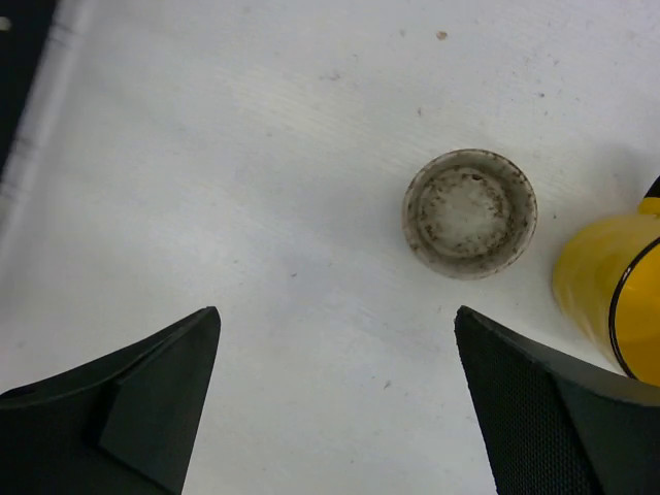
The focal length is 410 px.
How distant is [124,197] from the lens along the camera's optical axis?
0.281m

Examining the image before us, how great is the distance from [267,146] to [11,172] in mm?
194

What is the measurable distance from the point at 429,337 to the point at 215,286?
0.493ft

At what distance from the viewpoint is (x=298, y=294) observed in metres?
0.274

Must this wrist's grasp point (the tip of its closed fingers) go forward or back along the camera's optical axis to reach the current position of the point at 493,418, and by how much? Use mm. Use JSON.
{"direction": "back", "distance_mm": 38}

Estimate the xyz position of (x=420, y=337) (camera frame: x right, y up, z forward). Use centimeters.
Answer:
(5.4, -5.5, 26.7)

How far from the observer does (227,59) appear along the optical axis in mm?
254

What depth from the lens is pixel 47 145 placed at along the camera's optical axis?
0.927ft

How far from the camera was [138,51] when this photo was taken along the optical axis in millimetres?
262

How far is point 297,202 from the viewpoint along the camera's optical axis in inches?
10.38

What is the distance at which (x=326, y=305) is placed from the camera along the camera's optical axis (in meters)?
0.273

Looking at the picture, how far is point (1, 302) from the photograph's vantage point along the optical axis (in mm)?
311

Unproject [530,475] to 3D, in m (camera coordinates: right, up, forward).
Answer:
(0.043, -0.050, 0.090)

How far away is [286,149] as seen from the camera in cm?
25.9

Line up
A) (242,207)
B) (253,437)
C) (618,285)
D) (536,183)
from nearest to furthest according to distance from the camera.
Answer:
(618,285) → (536,183) → (242,207) → (253,437)

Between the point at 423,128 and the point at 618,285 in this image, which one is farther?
the point at 423,128

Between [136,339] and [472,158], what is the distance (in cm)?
26.3

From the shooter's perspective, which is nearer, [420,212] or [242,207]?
[420,212]

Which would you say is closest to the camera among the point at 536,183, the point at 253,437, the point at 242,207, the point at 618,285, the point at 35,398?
the point at 35,398

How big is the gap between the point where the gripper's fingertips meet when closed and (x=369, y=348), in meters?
0.134

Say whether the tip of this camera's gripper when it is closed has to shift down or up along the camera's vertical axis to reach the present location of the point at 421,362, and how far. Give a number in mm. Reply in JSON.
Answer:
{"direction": "down", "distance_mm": 54}

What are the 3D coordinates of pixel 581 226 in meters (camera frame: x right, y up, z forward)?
(0.146, 0.017, 0.241)

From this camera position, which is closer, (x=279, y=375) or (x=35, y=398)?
(x=35, y=398)

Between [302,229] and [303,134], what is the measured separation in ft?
0.197

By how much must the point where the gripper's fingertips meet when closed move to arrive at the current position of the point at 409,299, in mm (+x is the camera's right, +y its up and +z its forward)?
(48, -12, 115)

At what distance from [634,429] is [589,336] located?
173 mm

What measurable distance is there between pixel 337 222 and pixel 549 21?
166mm
